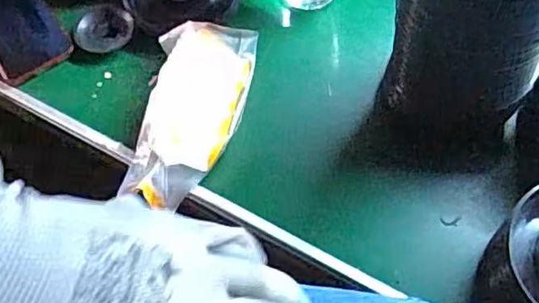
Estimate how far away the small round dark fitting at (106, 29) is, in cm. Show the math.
Edge pixels: (73, 29), (134, 29)
Actual size ≈ 6.2 cm
Size in pixels = 134 − 73 = 61 px
Focal length ≈ 610 px
Depth = focal length × actual size / size in pixels = 610 × 6.2 / 61 = 62.0 cm
